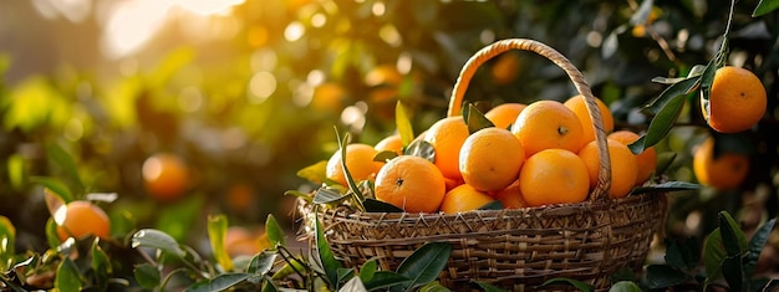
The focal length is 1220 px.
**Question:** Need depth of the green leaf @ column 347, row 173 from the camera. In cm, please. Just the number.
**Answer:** 124.8

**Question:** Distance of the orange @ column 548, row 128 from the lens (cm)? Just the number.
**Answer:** 127.1

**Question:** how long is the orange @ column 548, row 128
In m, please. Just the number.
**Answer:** 0.072

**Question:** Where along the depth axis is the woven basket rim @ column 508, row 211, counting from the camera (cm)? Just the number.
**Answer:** 121.8

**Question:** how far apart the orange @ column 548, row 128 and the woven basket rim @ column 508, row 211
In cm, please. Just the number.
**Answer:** 11.0

